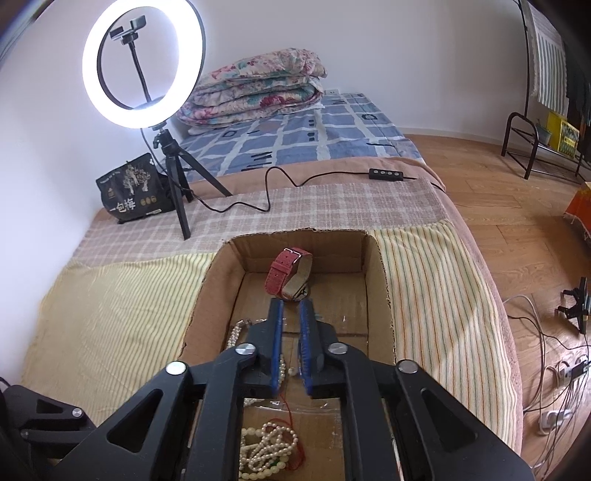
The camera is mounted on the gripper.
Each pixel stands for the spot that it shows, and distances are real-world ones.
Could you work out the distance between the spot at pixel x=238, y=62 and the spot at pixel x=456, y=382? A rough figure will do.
About 122 centimetres

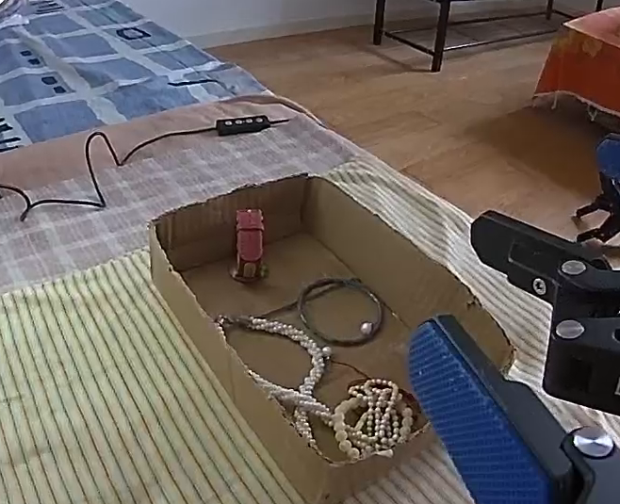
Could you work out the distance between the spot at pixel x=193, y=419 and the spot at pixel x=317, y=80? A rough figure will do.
About 154 centimetres

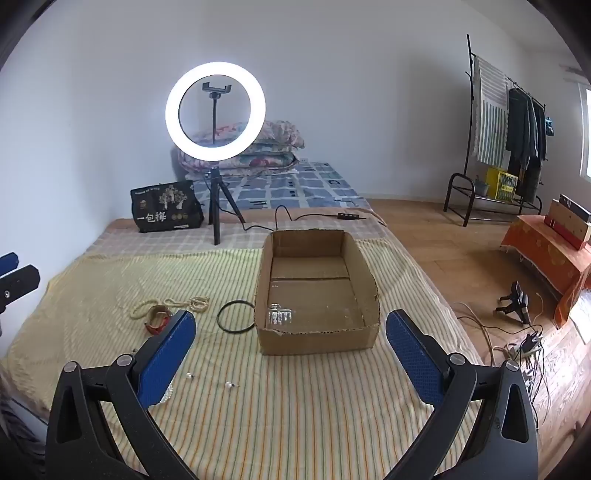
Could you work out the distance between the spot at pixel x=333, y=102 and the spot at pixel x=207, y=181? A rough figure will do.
About 111 centimetres

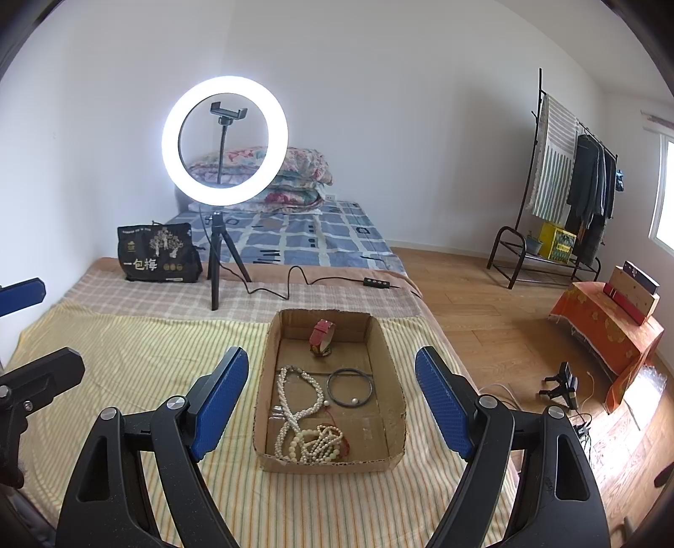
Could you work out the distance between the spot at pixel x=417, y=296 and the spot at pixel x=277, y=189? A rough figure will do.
About 86 centimetres

